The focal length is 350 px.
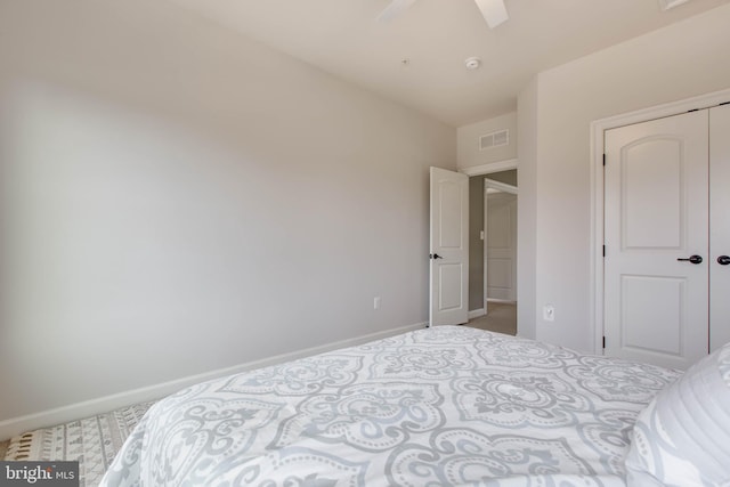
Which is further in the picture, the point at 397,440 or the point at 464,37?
the point at 464,37

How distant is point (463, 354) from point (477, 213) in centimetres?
415

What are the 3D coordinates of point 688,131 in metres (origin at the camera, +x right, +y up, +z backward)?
(2.33, 0.81, -2.51)

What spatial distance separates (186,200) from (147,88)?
0.74 m

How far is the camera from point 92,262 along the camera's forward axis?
6.75ft

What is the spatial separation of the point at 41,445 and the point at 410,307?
3.07 m

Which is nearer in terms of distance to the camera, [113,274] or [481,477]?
[481,477]

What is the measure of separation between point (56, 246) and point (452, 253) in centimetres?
364

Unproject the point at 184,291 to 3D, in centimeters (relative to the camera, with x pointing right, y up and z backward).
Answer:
(-124, -33, -239)

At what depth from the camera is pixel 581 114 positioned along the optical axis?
9.82 feet

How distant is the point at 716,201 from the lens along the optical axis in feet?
7.89

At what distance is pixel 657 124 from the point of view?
8.67 feet

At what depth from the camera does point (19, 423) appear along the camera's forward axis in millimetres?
1869

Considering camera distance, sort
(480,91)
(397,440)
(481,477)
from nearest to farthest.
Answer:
(481,477) < (397,440) < (480,91)

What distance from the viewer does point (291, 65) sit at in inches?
117

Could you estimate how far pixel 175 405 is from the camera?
0.92 meters

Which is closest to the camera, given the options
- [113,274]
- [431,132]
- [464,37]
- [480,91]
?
[113,274]

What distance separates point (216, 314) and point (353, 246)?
1.38m

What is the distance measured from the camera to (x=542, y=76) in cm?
319

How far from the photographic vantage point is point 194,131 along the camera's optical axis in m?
2.43

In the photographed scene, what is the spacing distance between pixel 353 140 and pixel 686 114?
8.54 ft

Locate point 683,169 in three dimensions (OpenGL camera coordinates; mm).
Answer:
(2320, 539, -2535)

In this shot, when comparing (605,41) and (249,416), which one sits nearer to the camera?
(249,416)
